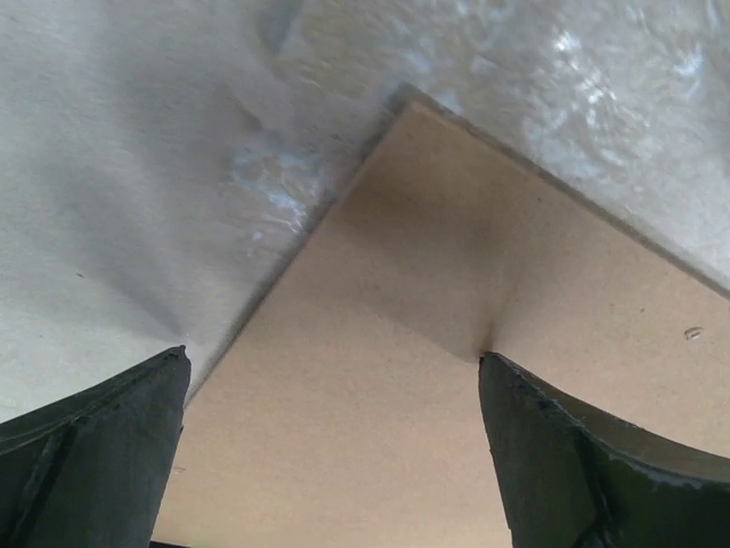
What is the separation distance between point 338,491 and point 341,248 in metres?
0.162

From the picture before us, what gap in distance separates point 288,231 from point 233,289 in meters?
0.027

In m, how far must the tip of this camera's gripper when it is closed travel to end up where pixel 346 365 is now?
0.014

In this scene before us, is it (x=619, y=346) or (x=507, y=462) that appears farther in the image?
(x=619, y=346)

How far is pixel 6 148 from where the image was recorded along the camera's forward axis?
104 mm

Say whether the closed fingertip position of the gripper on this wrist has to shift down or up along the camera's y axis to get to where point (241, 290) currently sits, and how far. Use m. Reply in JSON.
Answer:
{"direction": "up", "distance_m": 0.021}

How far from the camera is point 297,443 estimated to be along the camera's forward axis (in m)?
0.202

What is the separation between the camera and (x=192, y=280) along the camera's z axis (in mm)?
132

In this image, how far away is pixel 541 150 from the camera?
0.341 ft

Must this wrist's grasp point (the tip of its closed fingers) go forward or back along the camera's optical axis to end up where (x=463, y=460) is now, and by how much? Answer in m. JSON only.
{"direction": "forward", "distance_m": 0.065}

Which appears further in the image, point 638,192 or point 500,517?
point 500,517

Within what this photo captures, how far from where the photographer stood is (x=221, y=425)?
0.190 meters

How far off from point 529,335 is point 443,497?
0.439 ft

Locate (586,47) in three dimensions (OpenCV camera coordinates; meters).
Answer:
(0.040, -0.041, 0.089)

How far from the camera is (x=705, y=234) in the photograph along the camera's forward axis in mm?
121

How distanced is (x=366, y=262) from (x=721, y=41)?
0.275 feet

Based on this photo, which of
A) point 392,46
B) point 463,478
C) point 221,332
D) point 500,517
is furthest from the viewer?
point 500,517

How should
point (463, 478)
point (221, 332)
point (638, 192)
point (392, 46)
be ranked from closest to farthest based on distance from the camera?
point (392, 46) < point (638, 192) < point (221, 332) < point (463, 478)

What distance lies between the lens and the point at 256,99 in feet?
0.313

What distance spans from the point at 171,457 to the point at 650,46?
0.144m

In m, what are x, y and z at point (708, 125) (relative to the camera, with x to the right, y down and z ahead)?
(0.070, -0.030, 0.100)

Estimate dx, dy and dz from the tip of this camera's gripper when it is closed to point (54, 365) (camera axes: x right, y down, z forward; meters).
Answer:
(-0.095, 0.005, 0.014)

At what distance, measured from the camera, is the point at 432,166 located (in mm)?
106

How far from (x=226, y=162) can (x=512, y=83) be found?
0.199ft

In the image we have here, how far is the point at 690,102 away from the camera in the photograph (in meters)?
0.096

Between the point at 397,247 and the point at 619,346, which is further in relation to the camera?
the point at 619,346

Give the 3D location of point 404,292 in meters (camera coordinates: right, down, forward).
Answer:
(0.011, 0.005, 0.136)
